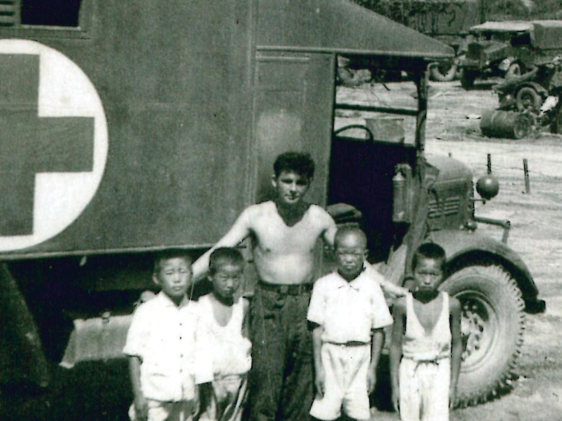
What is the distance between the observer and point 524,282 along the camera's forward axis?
6.75 m

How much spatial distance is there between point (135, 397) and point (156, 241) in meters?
1.11

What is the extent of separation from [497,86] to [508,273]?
2031 centimetres

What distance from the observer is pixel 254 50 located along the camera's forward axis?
18.2 feet

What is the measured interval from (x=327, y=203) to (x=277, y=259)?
1.08 metres

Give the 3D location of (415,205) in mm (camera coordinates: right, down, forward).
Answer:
(851, -34, 6355)

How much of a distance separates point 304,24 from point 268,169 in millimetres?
835

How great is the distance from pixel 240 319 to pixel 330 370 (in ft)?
1.67

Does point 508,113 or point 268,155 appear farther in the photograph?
point 508,113

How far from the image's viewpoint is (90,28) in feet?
17.0

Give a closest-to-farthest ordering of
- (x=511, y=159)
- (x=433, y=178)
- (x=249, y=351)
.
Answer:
(x=249, y=351), (x=433, y=178), (x=511, y=159)

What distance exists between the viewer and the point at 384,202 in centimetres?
690

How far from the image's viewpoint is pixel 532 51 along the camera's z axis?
28.4 m

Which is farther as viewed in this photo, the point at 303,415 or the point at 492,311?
the point at 492,311

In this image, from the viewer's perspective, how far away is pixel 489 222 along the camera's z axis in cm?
774

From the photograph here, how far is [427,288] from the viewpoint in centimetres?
481

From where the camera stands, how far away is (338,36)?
19.0 feet

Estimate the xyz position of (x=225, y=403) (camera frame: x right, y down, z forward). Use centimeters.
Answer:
(-26, 92, 483)

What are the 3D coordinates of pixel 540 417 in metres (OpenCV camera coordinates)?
(1.63, 1.31, 6.25)

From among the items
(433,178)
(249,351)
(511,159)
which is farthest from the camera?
(511,159)

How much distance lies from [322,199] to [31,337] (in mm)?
1766

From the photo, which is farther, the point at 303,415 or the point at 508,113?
the point at 508,113

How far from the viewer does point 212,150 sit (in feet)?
18.1
